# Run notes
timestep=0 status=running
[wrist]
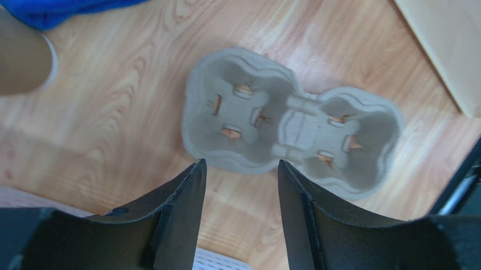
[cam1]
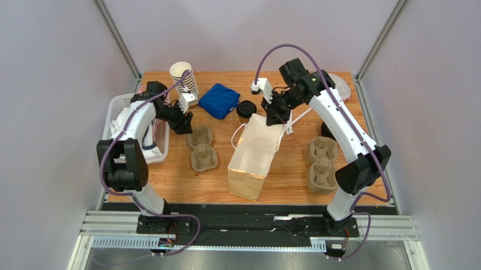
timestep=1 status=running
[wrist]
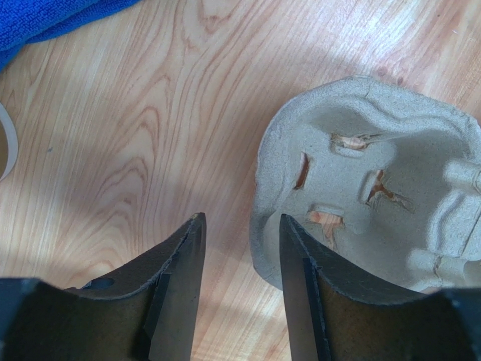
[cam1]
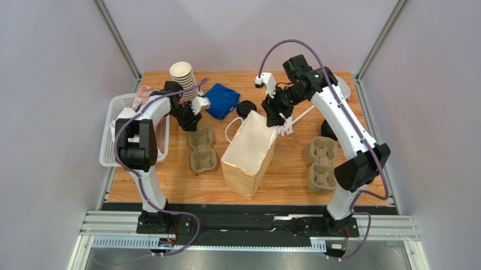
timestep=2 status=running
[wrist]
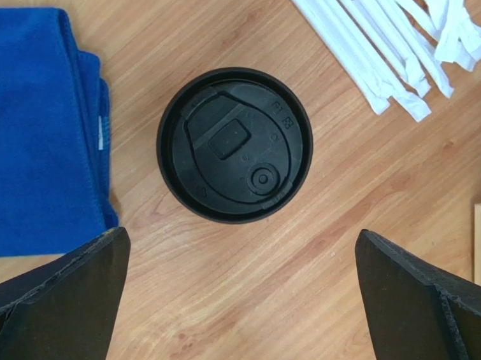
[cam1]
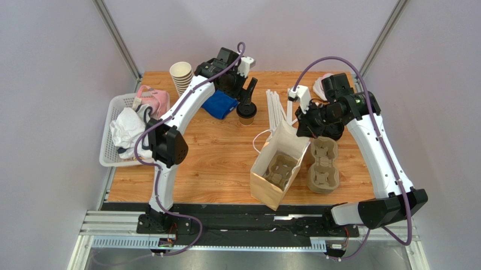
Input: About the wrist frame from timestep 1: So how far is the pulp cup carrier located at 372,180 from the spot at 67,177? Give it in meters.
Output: 0.176
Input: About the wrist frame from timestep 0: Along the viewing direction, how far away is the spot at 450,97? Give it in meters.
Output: 0.289
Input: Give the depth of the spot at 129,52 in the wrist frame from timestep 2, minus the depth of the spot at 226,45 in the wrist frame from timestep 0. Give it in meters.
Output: 0.060
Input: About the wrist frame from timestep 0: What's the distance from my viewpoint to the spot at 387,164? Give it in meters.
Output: 0.241
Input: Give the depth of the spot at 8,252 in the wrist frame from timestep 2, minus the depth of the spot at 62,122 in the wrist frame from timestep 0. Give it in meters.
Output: 0.055
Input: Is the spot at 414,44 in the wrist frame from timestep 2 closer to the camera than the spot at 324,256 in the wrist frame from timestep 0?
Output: no
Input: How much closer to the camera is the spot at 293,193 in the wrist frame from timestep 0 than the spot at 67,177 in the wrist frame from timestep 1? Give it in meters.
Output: 0.082
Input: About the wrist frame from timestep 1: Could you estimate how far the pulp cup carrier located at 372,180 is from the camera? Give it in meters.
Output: 0.189
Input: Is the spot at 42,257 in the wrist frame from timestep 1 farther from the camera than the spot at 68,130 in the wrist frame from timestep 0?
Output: no
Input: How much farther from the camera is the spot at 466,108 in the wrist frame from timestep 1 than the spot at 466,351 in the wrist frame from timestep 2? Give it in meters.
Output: 0.104
